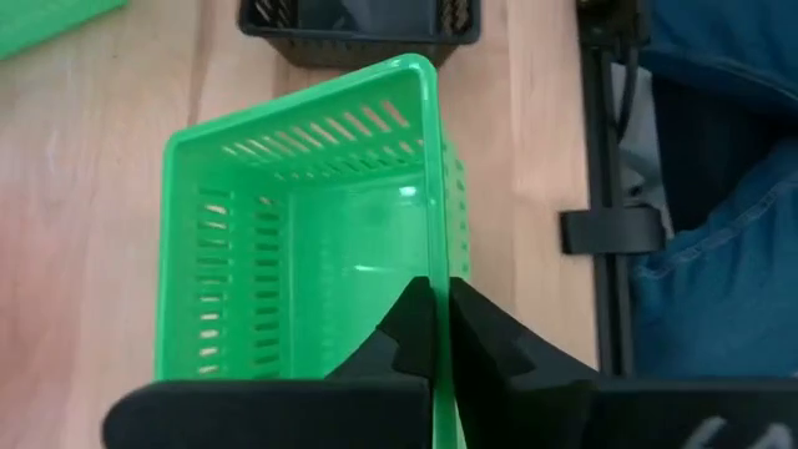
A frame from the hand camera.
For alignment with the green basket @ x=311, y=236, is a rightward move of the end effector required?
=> no
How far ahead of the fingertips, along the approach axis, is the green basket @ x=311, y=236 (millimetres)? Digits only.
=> 81
